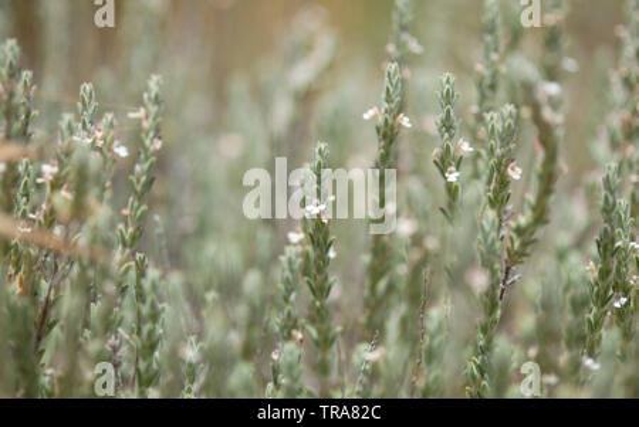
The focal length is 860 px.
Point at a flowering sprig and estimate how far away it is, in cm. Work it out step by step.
Position in the image: (137, 212)
Edge pixels: (114, 365), (154, 75)
Size in the image = √((154 − 114)² + (365 − 75)²) = 293 px
True size ≈ 12.0 cm
Distance from the camera = focal length × true size ÷ size in the image = 860 × 12.0 ÷ 293 = 35.2 cm
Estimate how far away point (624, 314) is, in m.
0.34
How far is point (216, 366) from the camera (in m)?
0.35
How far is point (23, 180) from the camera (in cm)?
34.4
